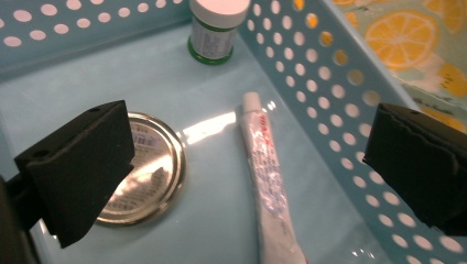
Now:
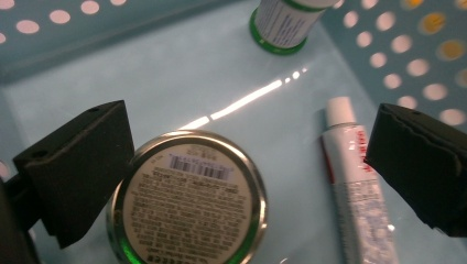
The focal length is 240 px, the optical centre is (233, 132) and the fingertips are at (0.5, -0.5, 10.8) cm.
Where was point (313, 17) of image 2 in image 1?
[225, 35]
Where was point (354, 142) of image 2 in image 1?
[258, 123]
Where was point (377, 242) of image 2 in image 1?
[273, 195]
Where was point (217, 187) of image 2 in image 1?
[147, 151]
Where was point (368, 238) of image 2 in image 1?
[266, 192]
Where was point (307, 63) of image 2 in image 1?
[232, 70]
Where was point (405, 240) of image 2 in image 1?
[303, 199]
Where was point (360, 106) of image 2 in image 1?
[274, 101]
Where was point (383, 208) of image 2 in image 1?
[278, 171]
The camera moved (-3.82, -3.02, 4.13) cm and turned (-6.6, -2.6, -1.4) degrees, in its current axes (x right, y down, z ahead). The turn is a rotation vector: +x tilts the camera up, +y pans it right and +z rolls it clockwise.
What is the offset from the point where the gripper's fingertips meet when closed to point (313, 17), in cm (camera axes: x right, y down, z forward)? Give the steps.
Same point in image 1: (225, 35)
Lens distortion: small
With the camera's turn undone = (225, 35) rotated by (6.6, 2.6, 1.4) degrees = (239, 1)
Parallax in x = 239 - 313 = -74 px
Pixels from centre = 239 - 233 = 6 px
Depth = (focal length * move right - pixels from centre * move ahead) / parallax = (240 * (-3.82) - 6 * 4.13) / (-74) = (-916.8 - 24.78) / (-74) = -941.58 / (-74) = 12.7 cm
Right of the camera = (x - centre x) * depth / focal length = (313 - 233) * 12.7 / 240 = 4.2 cm
Down from the camera = (y - centre y) * depth / focal length = (17 - 132) * 12.7 / 240 = -6.1 cm
Offset = (right, down, depth) - fingertips = (4.2, -6.1, 12.7) - (0.5, -0.5, 10.8) = (3.7, -5.6, 1.9) cm
Between the fingers? no
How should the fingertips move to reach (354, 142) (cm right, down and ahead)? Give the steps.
Same point in image 1: (258, 123)
Lens distortion: small
With the camera's turn undone = (258, 123) rotated by (6.6, 2.6, 1.4) degrees = (270, 96)
Parallax in x = 270 - 354 = -84 px
Pixels from centre = 270 - 233 = 37 px
Depth = (focal length * move right - pixels from centre * move ahead) / parallax = (240 * (-3.82) - 37 * 4.13) / (-84) = (-916.8 - 152.81) / (-84) = -1069.61 / (-84) = 12.7 cm
Right of the camera = (x - centre x) * depth / focal length = (354 - 233) * 12.7 / 240 = 6.4 cm
Down from the camera = (y - centre y) * depth / focal length = (142 - 132) * 12.7 / 240 = 0.5 cm
Offset = (right, down, depth) - fingertips = (6.4, 0.5, 12.7) - (0.5, -0.5, 10.8) = (5.9, 1.0, 1.9) cm
Between the fingers? no
